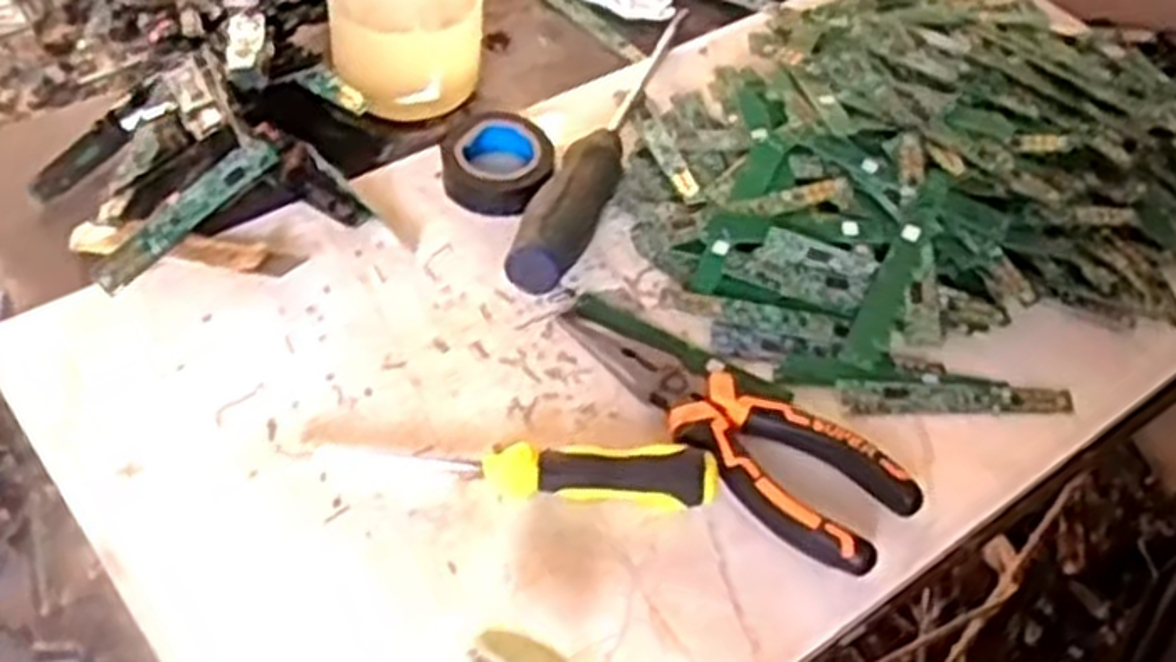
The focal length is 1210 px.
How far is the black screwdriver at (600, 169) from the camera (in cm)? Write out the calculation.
Edges: (687, 10), (520, 289)
Physical size parallel to the image plane ≈ 15.6 cm
Size in pixels = √((687 - 520)² + (289 - 10)²) = 325 px
Depth = focal length · physical size / size in pixels = 1210 · 15.6 / 325 = 58.1 cm
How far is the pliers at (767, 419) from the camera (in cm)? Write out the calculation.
Edges: (560, 316), (919, 509)
Physical size parallel to the image plane ≈ 16.3 cm
Size in pixels = √((919 - 560)² + (509 - 316)²) = 408 px
Depth = focal length · physical size / size in pixels = 1210 · 16.3 / 408 = 48.3 cm
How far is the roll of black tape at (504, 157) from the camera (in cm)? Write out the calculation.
Edges: (442, 163), (555, 163)
Physical size parallel to the image plane ≈ 5.3 cm
Size in pixels = 555 - 442 = 113 px
Depth = focal length · physical size / size in pixels = 1210 · 5.3 / 113 = 56.8 cm
